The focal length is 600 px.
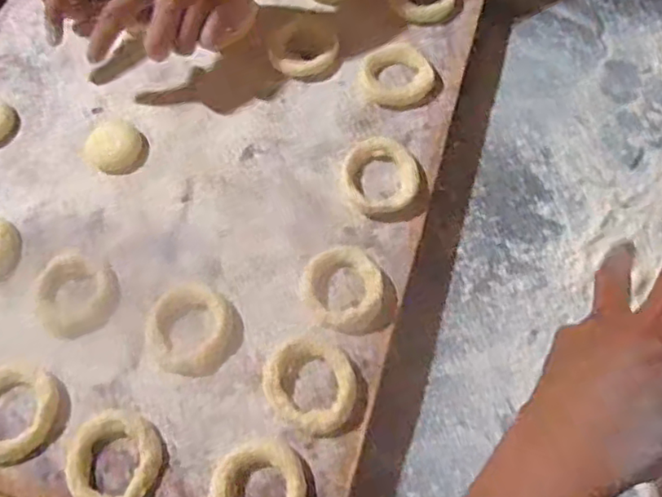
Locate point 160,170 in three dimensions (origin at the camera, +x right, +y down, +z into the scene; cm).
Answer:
(-13.7, -6.4, 47.6)

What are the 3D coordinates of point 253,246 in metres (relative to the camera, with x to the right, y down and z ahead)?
(-0.059, -0.004, 0.451)

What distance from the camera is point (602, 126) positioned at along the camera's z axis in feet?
1.689

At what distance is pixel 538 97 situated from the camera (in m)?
0.526

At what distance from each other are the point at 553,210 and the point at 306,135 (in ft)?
0.690

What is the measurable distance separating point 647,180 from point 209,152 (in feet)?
1.179

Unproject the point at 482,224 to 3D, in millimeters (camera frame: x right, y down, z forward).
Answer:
(122, -21, 487)

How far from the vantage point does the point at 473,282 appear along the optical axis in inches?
18.56

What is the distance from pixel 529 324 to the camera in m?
0.460

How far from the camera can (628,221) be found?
48.1cm

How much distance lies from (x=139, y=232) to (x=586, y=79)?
41.0 cm

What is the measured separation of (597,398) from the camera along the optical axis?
0.975ft

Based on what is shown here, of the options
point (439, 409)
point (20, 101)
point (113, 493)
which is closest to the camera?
point (113, 493)

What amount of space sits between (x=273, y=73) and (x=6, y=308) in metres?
0.271

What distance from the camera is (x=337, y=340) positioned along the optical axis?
423 mm

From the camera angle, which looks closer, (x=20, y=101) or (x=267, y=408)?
(x=267, y=408)

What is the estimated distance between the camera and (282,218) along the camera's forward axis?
460mm

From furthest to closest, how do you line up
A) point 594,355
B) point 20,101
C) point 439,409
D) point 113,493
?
point 20,101, point 439,409, point 113,493, point 594,355

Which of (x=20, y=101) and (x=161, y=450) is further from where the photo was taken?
(x=20, y=101)

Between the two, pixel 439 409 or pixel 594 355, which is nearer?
pixel 594 355

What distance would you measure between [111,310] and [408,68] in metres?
0.301

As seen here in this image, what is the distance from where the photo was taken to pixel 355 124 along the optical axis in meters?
0.483

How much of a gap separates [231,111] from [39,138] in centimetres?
15.9
